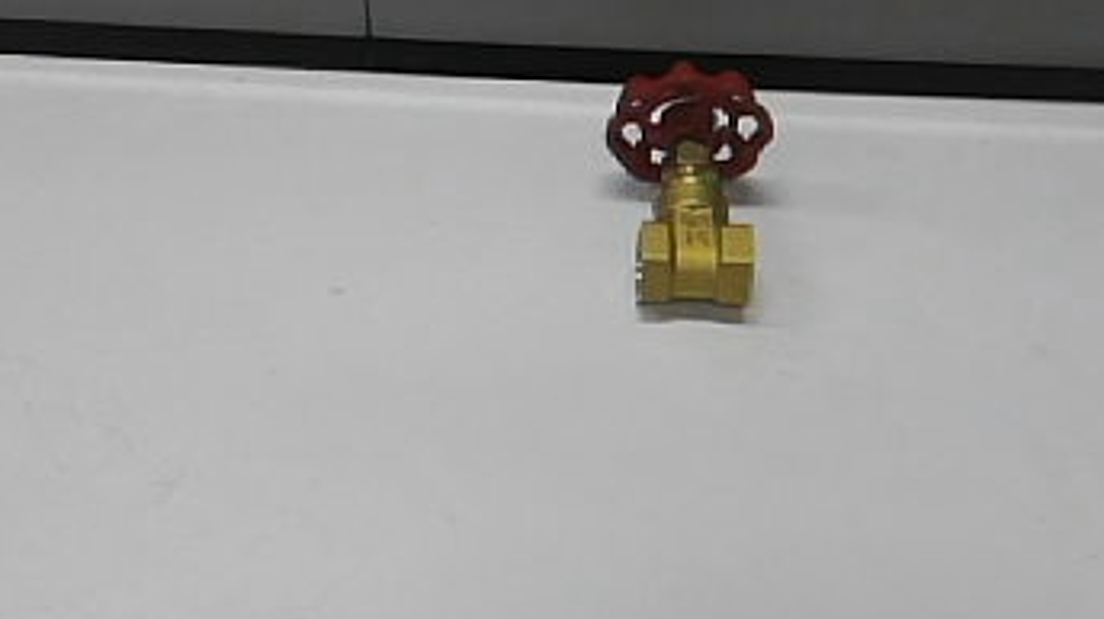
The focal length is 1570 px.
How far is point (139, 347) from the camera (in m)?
0.45
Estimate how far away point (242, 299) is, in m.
0.46
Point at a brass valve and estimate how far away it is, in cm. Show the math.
Location: (694, 129)
Endpoints: (683, 304), (692, 64)
Span in the image = sqrt((692 - 683)**2 + (304 - 64)**2) = 240 px
Actual span ~ 7.5 cm
Depth = focal length * actual span / span in the image = 1570 * 7.5 / 240 = 49.1 cm
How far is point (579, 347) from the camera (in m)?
0.46
